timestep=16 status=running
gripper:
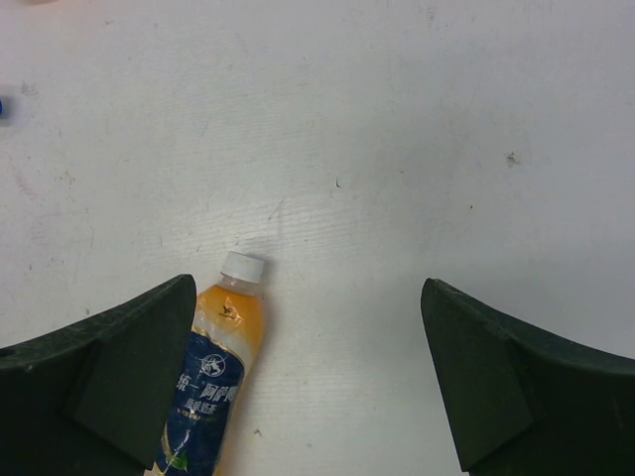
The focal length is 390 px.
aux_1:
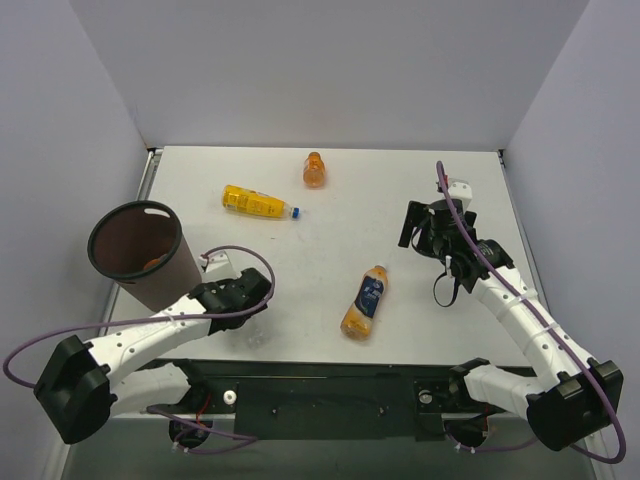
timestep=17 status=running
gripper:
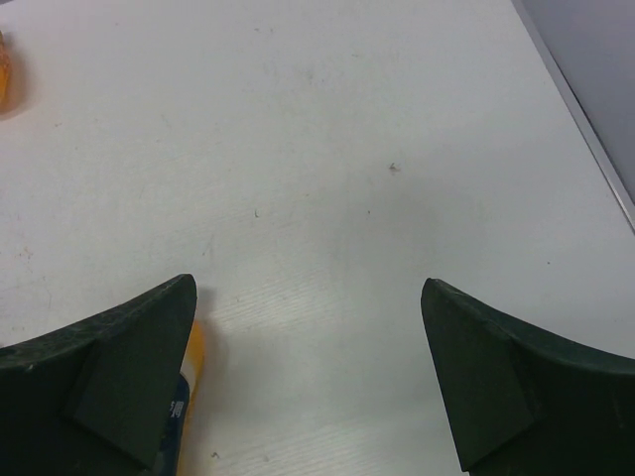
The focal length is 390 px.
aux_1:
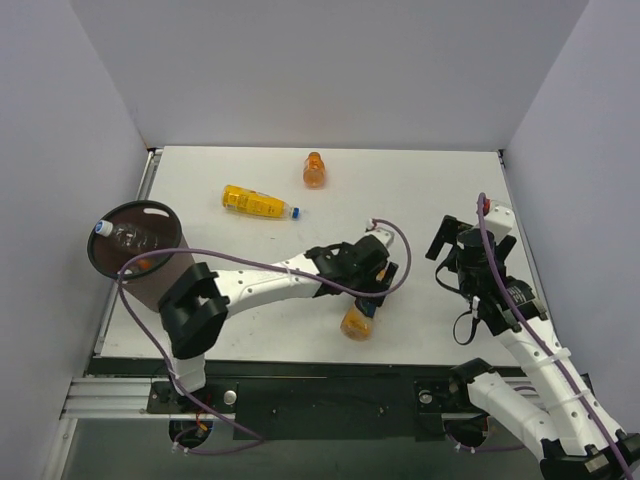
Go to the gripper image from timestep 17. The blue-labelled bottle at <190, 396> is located 23.3 centimetres from the end effector's fingertips.
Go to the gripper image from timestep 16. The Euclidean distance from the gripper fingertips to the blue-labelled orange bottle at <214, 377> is 17.2 centimetres.
